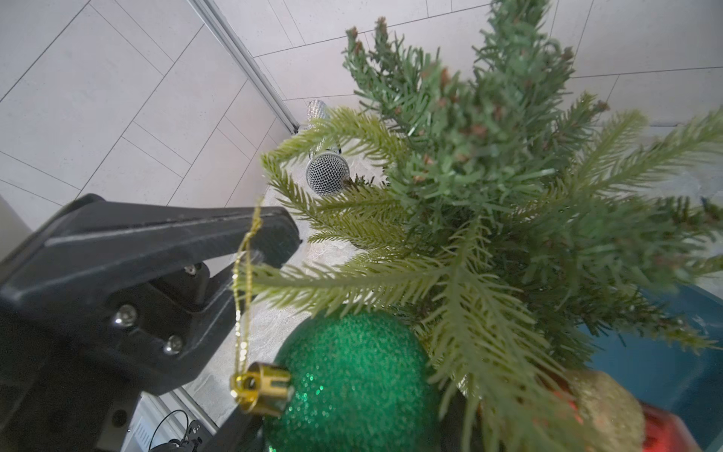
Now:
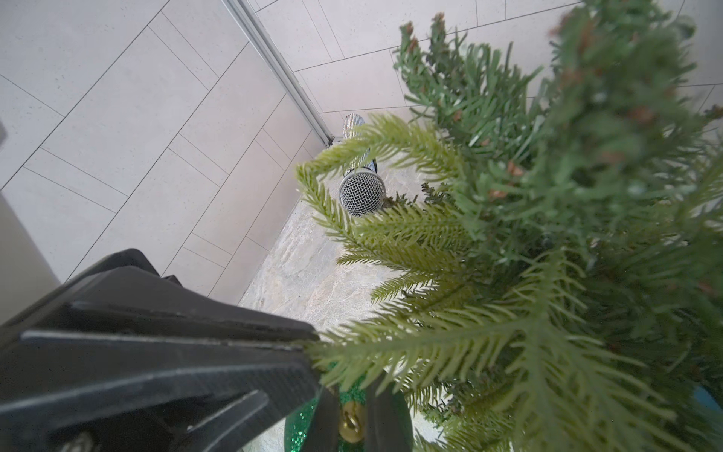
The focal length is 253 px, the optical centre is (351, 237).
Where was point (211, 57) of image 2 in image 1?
[163, 40]
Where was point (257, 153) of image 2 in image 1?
[220, 142]
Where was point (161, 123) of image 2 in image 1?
[112, 111]
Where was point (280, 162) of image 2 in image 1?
[245, 151]
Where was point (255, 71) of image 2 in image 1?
[213, 56]
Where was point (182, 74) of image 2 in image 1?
[132, 58]
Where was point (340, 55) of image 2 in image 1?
[300, 41]
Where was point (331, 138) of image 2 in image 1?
[296, 126]
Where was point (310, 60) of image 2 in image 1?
[270, 45]
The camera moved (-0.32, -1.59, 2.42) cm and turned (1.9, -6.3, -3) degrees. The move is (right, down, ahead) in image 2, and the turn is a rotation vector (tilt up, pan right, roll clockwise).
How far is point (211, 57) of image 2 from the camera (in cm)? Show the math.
Same point in image 1: (163, 40)
Lens distortion: small, but non-square pixels can throw off triangulation
Estimated depth ≈ 53.3 cm
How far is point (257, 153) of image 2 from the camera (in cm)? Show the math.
Same point in image 1: (220, 142)
Lens distortion: small
With the camera's turn undone = (220, 142) rotated by (-1.9, 6.3, 3) degrees = (259, 150)
Disparity in y = 150 − 153 = -3 px, too small to triangulate
Estimated depth ≈ 65.5 cm
